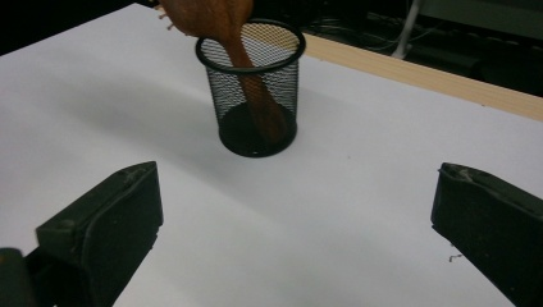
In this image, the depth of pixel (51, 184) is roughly 25.4 centimeters.
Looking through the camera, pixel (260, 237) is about 21.6 centimeters away.
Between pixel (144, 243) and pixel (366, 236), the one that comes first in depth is pixel (144, 243).
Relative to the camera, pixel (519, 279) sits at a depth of 6.4 centimeters.
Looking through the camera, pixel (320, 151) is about 27.4 centimeters away.
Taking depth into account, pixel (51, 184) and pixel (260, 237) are 20.1 centimeters apart.
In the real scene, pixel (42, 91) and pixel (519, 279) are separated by 46.3 centimeters, point to point.
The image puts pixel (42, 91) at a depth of 35.1 centimeters.
